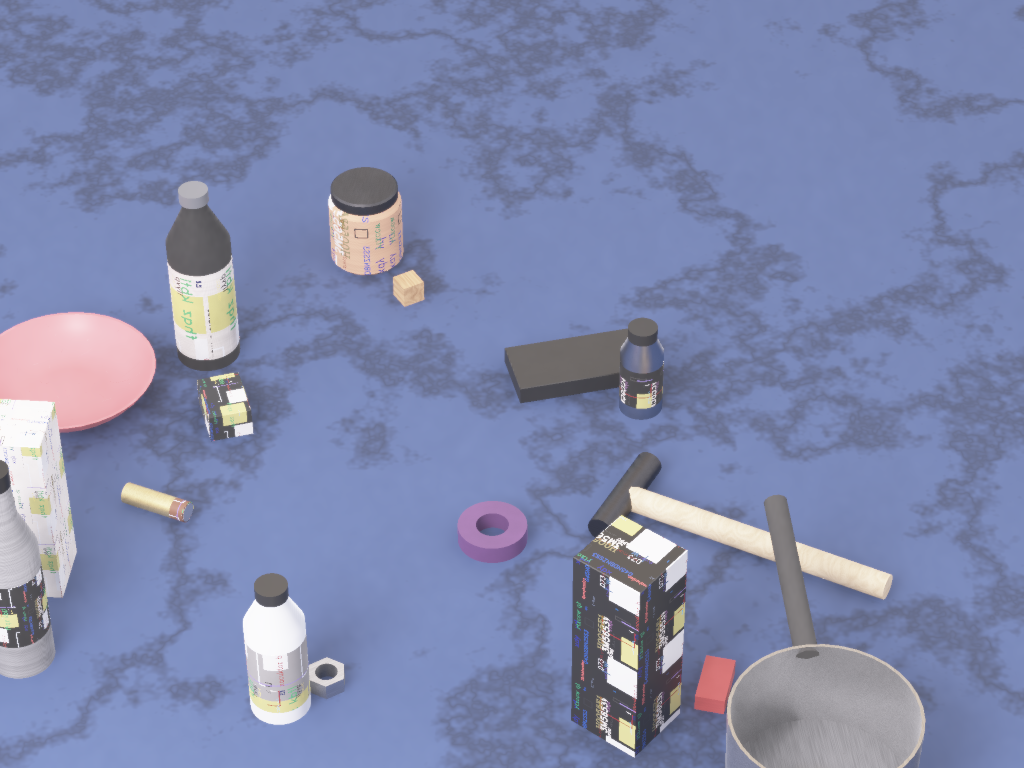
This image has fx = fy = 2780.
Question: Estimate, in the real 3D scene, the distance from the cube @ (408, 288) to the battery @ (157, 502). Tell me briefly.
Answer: Somewhere around 0.41 meters.

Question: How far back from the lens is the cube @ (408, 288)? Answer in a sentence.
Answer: The camera is 2.96 meters from the cube @ (408, 288).

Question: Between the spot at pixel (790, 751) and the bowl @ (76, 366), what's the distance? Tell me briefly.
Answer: Close to 0.89 meters.

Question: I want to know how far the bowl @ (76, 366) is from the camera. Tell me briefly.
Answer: 2.89 meters from the camera.

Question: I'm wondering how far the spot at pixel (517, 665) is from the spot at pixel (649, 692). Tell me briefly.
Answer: Somewhere around 0.17 meters.

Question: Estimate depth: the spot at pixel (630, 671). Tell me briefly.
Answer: Somewhere near 2.41 meters.

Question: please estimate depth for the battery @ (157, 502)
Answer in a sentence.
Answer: It's roughly 2.71 meters from the lens.

